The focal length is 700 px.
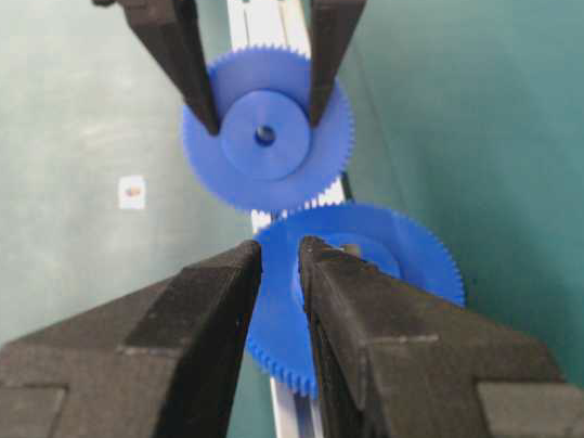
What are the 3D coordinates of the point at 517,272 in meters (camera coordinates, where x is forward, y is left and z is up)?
(0.430, -0.137, -0.033)

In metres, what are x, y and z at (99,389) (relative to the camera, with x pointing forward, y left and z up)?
(0.071, 0.020, -0.017)

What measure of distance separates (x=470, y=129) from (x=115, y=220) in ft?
0.852

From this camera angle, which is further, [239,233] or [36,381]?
[239,233]

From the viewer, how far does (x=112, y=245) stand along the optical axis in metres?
0.452

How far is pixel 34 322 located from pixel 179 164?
0.491 ft

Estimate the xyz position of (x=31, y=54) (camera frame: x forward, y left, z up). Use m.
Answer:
(0.586, 0.216, 0.136)

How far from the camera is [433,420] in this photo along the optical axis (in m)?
0.068

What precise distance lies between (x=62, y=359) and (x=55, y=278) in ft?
1.254

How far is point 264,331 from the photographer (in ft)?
1.142

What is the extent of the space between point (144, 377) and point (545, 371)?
4.2cm

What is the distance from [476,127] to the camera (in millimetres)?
515

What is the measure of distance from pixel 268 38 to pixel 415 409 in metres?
0.517

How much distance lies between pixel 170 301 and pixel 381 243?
0.944ft

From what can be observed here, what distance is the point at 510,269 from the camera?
432mm

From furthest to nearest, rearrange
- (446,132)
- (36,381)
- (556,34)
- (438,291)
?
1. (556,34)
2. (446,132)
3. (438,291)
4. (36,381)

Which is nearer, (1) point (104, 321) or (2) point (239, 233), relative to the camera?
(1) point (104, 321)

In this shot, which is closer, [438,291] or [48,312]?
[438,291]

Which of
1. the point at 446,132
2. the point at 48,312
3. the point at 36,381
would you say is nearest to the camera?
the point at 36,381

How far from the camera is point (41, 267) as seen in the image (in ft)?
1.449

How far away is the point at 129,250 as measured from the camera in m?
0.448

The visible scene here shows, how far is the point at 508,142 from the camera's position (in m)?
0.505

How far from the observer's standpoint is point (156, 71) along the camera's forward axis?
0.567 m
